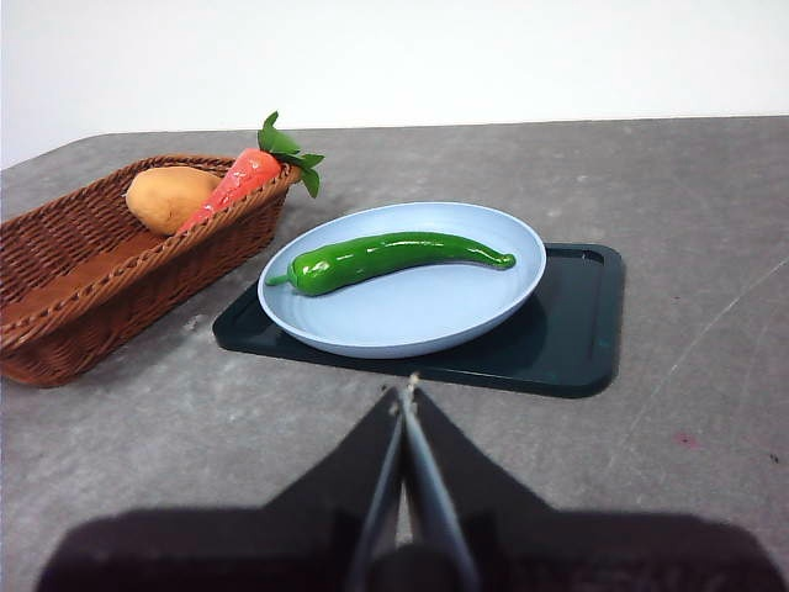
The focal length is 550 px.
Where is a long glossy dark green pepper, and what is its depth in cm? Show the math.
Location: (388, 258)
Endpoints: (285, 274), (486, 245)
Size in the image = √((486 - 285)² + (274 - 245)²) = 203 px
Actual size ≈ 14.7 cm
Depth = focal length · actual size / size in the image = 550 · 14.7 / 203 = 39.8 cm
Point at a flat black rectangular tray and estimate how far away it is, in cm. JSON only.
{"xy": [580, 334], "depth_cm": 33.9}
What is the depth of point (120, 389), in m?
0.354
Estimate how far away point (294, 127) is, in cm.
83.7
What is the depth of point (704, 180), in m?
0.507
